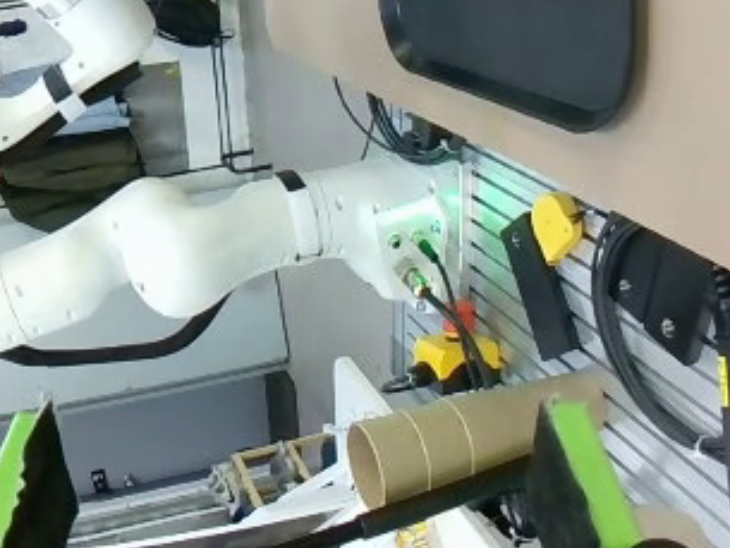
The surface at 5,396 lies at roughly 4.4m from the camera.
Looking through the camera, the surface at 609,149 is about 0.5m away.
In this image, the depth of the surface at 455,17 is roughly 0.7m.
The actual distance between the surface at 5,396 and the surface at 240,486 is close to 1.7m.
Of the surface at 240,486 and the surface at 197,34, the more distant from the viewpoint is the surface at 197,34.
From the camera, the surface at 329,290 is more distant than the surface at 149,209 by 3.1m.
The straight-line distance between the surface at 329,290 and the surface at 609,149 is 3.5m.
